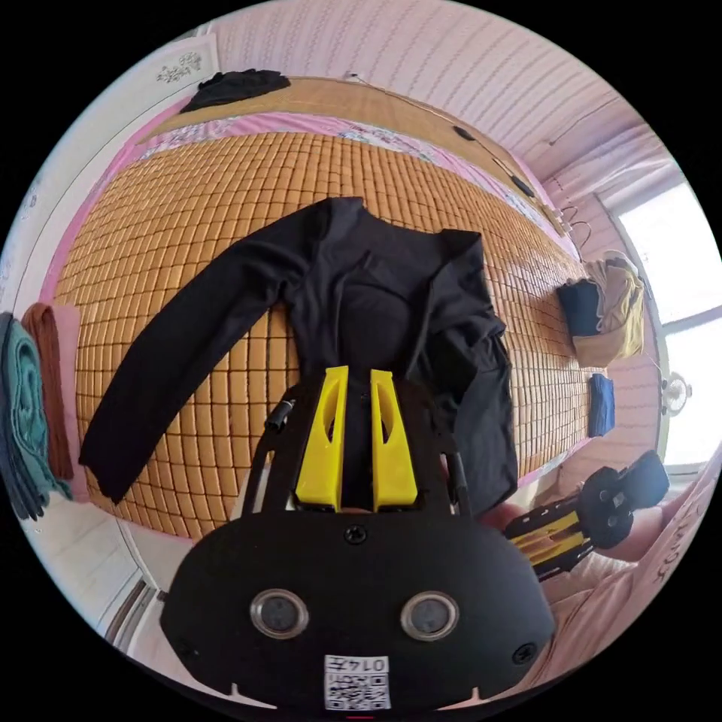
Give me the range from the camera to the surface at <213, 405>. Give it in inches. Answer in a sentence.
From the lens, the surface at <213, 405> is about 8.9 inches away.

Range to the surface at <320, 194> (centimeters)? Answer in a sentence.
The camera sees the surface at <320, 194> at a depth of 30.9 centimeters.

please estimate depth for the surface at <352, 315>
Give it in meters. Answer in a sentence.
The range from the camera to the surface at <352, 315> is 0.274 meters.

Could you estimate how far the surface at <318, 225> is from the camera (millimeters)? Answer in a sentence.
Seen from the camera, the surface at <318, 225> lies at a depth of 276 millimeters.

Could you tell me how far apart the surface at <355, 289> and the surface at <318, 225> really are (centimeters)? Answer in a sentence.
From the surface at <355, 289> to the surface at <318, 225> it is 12.1 centimeters.

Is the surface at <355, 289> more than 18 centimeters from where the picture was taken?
yes

